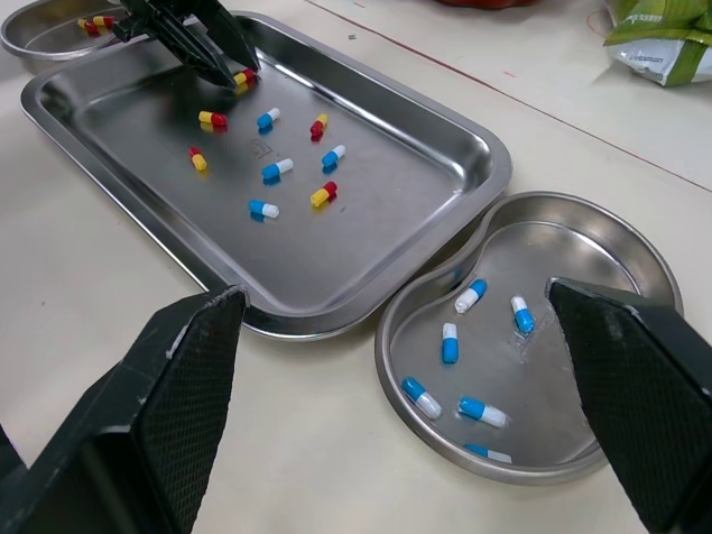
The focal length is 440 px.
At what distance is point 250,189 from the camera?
11.20 inches

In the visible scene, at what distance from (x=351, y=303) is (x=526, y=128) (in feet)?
0.727

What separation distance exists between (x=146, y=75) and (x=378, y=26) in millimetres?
222

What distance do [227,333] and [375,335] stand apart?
0.383 feet

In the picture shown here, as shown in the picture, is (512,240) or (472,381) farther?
(512,240)

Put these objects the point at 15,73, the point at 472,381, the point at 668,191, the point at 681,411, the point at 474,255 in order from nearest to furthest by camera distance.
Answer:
the point at 681,411 < the point at 472,381 < the point at 474,255 < the point at 668,191 < the point at 15,73

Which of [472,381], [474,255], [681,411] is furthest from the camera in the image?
[474,255]

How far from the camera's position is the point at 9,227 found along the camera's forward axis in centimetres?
25.1

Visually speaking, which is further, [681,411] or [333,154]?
[333,154]

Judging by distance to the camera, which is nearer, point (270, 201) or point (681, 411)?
point (681, 411)

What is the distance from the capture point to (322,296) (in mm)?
234

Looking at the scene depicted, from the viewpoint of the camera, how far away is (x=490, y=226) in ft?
0.813

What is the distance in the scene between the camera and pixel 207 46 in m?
0.331

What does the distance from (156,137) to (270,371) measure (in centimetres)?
20.7

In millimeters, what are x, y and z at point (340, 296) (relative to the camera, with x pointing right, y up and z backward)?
(-8, -16, -234)

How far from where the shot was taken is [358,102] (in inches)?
13.37

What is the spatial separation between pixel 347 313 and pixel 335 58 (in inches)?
9.22

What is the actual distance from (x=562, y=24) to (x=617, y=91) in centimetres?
12.8

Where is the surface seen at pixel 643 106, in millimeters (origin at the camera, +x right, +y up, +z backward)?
(239, 134, -358)

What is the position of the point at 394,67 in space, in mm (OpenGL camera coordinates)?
(33, 175, -382)

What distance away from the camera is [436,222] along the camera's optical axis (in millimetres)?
269

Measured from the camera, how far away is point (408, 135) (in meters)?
0.319

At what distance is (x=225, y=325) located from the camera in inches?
3.42
